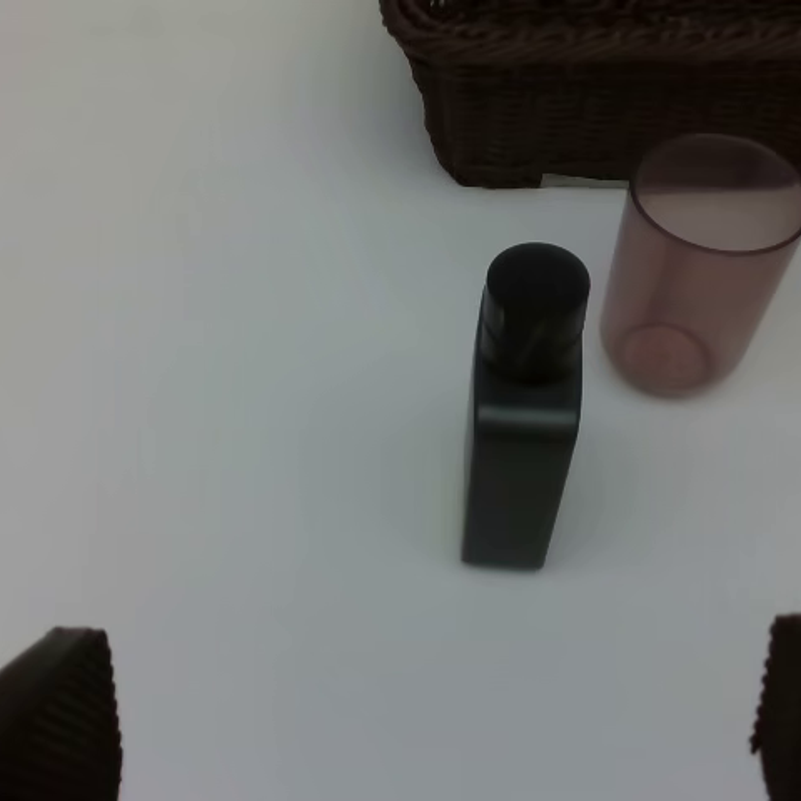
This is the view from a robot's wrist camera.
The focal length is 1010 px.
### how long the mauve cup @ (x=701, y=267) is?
Around 0.11 meters, longest side.

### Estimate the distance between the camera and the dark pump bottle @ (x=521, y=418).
Around 0.31 meters.

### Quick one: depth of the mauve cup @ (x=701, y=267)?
Depth: 0.37 meters.

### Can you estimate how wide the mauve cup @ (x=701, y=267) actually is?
About 0.06 meters across.

